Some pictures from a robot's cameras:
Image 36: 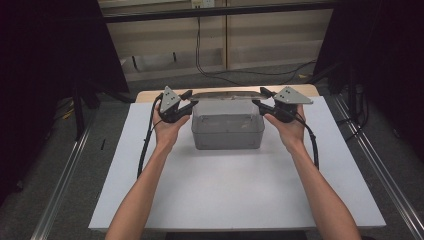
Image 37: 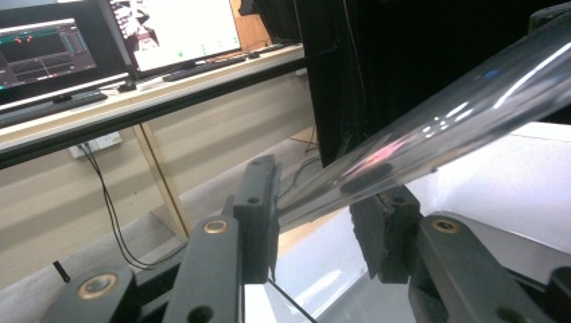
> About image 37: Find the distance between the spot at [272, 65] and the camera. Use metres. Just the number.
1.16
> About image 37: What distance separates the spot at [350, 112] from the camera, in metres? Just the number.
1.45
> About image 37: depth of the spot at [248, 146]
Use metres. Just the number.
1.58
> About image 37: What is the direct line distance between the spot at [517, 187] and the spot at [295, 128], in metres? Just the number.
1.48
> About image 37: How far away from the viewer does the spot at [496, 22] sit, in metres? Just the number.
1.00
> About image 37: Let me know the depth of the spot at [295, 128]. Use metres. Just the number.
1.77
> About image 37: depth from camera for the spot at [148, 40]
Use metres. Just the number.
1.42
